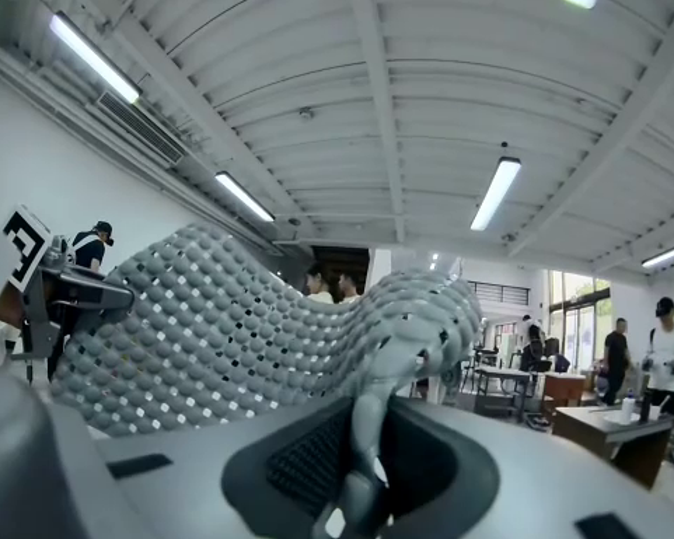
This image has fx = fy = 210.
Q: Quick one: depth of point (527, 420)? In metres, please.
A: 1.70m
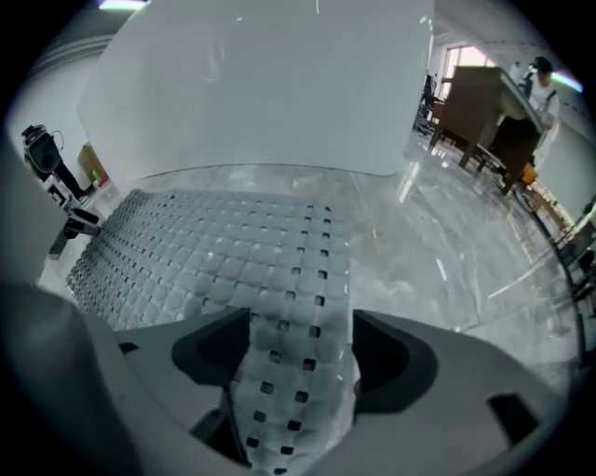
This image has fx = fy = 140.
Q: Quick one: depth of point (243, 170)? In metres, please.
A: 0.30m
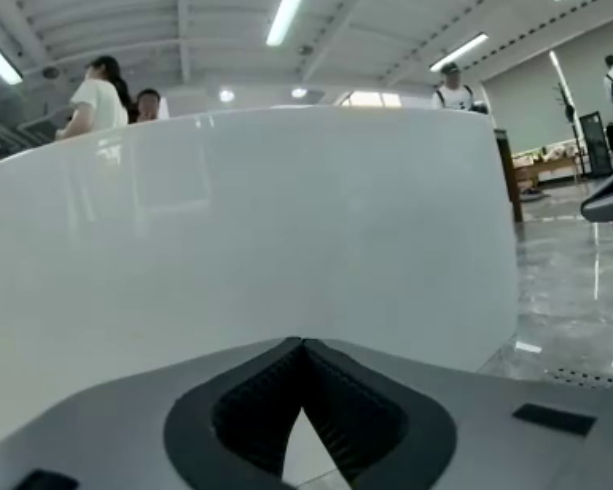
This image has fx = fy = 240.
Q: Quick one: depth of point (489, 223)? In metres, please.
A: 0.44m
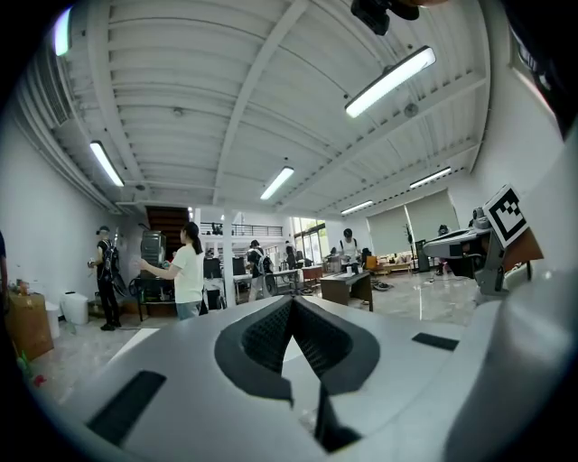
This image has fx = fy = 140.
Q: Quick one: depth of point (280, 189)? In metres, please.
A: 3.26m
